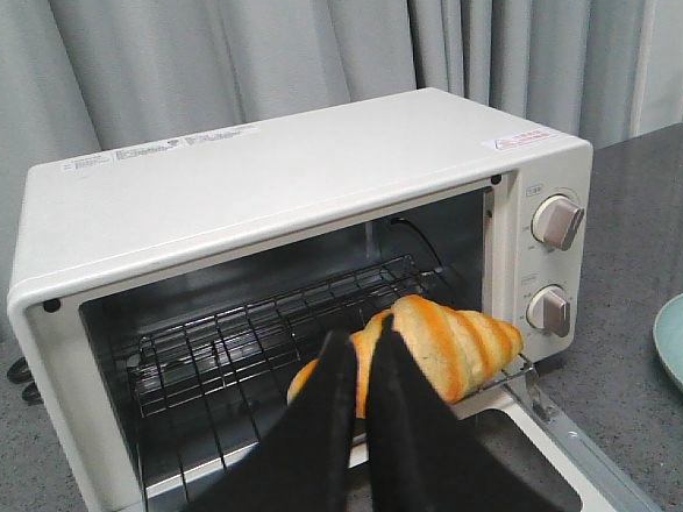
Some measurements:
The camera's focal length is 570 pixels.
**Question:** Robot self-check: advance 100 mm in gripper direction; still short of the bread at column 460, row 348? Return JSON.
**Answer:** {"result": true}

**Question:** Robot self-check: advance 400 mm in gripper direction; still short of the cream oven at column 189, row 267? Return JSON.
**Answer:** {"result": false}

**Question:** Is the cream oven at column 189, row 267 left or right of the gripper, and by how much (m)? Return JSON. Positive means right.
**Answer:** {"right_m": -0.087}

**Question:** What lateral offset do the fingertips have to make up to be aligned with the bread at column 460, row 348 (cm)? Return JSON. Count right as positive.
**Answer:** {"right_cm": 6.0}

